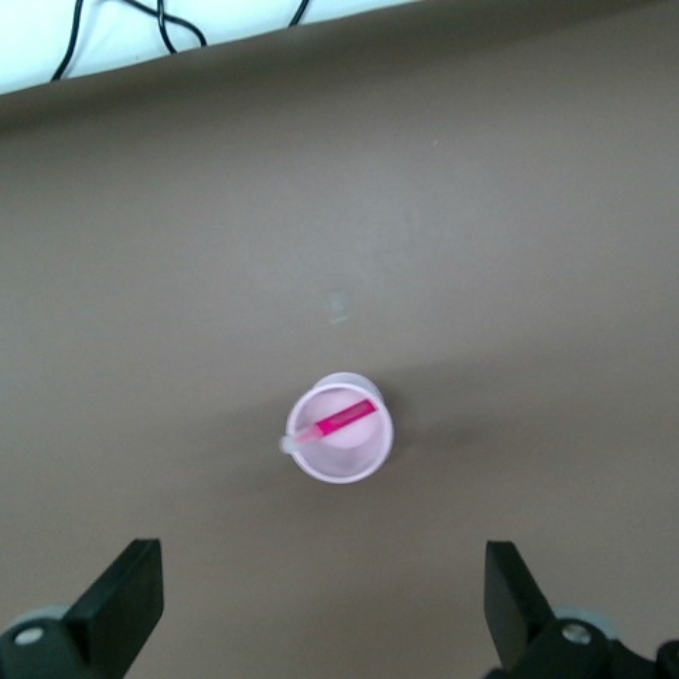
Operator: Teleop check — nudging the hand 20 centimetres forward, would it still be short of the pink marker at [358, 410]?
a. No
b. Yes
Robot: b
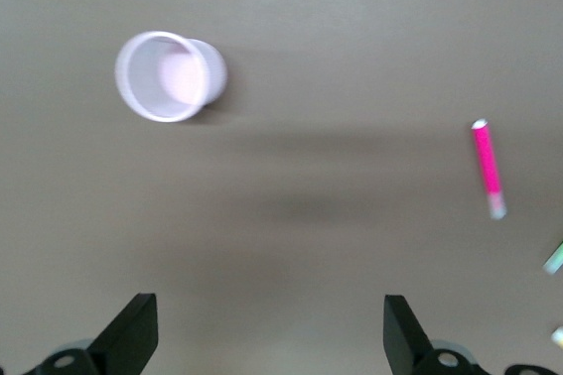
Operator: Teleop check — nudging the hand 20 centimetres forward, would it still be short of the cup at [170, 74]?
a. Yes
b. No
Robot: a
